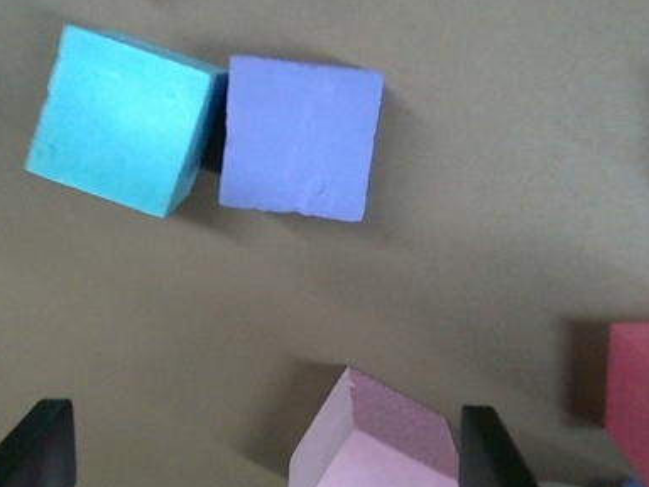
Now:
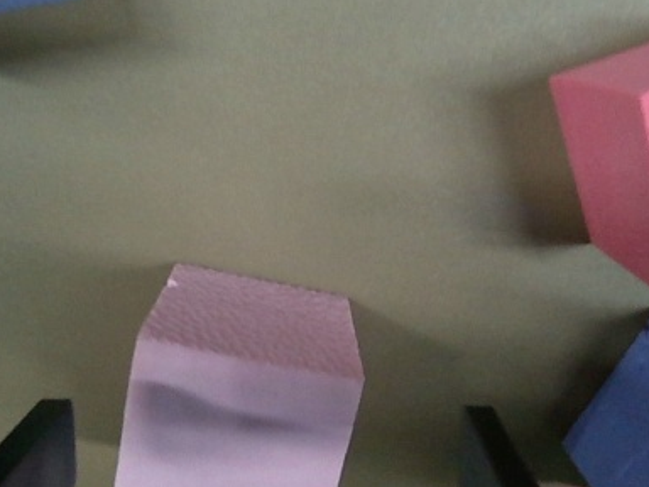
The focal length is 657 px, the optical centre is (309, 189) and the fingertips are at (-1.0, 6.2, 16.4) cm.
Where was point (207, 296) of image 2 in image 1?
[373, 401]
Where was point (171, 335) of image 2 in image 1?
[368, 430]
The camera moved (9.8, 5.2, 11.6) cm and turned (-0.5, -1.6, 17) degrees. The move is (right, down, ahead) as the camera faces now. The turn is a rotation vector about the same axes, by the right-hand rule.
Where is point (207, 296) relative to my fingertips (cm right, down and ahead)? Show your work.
In image 1: (373, 401)
Lens distortion: small
Without the rotation = (373, 401) rotated by (0.5, 1.6, -17) degrees = (450, 365)
Disparity in x = 450 − 207 = 243 px
Pixels from centre = 450 − 309 = 141 px
Depth = (focal length × move right − pixels from centre × move ahead) / disparity = (657 × 9.8 − 141 × 11.6) / 243 = (6438.6 − 1635.6) / 243 = 4803 / 243 = 19.8 cm
Right of the camera = (x − centre x) × depth / focal length = (207 − 309) × 19.8 / 657 = -3.1 cm
Down from the camera = (y − centre y) × depth / focal length = (296 − 189) × 19.8 / 657 = 3.2 cm
Offset = (right, down, depth) − fingertips = (-3.1, 3.2, 19.8) − (-1.0, 6.2, 16.4) = (-2.1, -3.0, 3.4) cm
Between the fingers? no
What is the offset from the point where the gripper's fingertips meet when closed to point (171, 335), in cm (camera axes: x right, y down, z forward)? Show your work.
In image 1: (368, 430)
Lens distortion: small
Without the rotation = (368, 430) rotated by (0.5, 1.6, -17) degrees = (453, 394)
Disparity in x = 453 − 171 = 282 px
Pixels from centre = 453 − 309 = 144 px
Depth = (focal length × move right − pixels from centre × move ahead) / disparity = (657 × 9.8 − 144 × 11.6) / 282 = (6438.6 − 1670.4) / 282 = 4768.2 / 282 = 16.9 cm
Right of the camera = (x − centre x) × depth / focal length = (171 − 309) × 16.9 / 657 = -3.5 cm
Down from the camera = (y − centre y) × depth / focal length = (335 − 189) × 16.9 / 657 = 3.8 cm
Offset = (right, down, depth) − fingertips = (-3.5, 3.8, 16.9) − (-1.0, 6.2, 16.4) = (-2.5, -2.4, 0.5) cm
Between the fingers? no
